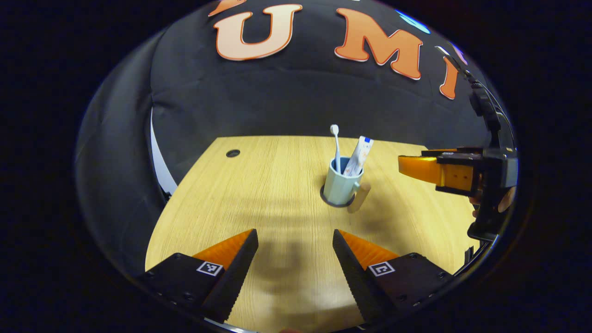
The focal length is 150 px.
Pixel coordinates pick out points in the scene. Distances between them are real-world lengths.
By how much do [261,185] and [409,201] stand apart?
1.211 ft

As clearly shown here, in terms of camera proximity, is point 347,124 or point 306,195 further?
point 347,124

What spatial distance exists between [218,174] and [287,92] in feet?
1.204

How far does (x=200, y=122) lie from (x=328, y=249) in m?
0.630

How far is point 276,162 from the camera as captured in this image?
401mm

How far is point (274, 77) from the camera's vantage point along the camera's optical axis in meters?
0.389

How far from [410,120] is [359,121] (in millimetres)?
264

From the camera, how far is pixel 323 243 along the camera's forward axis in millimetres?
218

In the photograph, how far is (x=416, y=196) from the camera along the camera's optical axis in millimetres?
298

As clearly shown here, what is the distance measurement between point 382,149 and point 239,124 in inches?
21.95

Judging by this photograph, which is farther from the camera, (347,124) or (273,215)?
(347,124)

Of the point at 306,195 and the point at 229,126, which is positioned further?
the point at 229,126

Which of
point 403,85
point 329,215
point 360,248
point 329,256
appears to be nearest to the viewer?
point 360,248

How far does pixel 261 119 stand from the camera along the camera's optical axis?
50.7cm

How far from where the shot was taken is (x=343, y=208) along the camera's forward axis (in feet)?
0.915

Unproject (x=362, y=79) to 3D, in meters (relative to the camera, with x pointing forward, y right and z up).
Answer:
(0.384, 0.230, 0.352)

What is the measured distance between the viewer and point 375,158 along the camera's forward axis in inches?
17.31

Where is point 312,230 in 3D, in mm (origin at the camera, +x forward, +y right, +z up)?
(238, 29, -121)

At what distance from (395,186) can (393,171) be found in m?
0.075

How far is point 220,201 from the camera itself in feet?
0.940

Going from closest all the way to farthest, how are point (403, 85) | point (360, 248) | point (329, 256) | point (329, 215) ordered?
point (360, 248)
point (329, 256)
point (329, 215)
point (403, 85)

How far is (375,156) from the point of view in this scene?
0.452m

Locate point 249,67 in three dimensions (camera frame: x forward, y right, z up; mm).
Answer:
(349, -148, 372)
